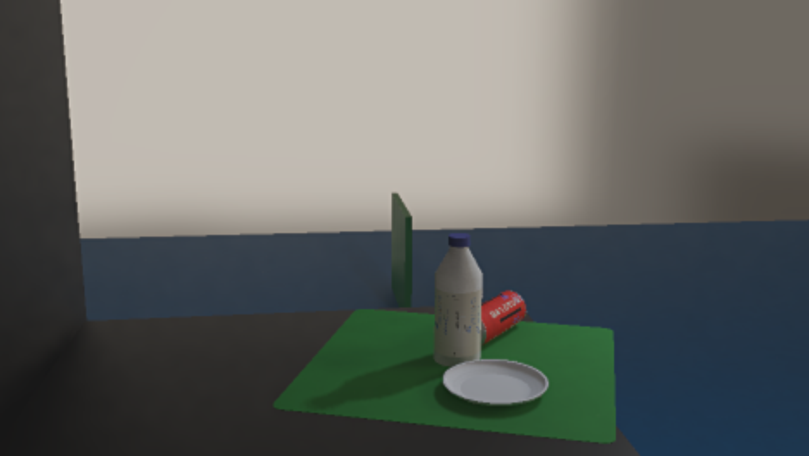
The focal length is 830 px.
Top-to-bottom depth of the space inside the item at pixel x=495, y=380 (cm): 1.2 cm
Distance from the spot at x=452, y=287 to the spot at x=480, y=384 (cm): 13.3 cm
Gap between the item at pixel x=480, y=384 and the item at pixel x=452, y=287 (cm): 1.5 cm
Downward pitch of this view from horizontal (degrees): 14 degrees
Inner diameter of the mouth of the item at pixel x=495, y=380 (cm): 12.9 cm
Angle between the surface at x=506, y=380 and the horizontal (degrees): 2 degrees
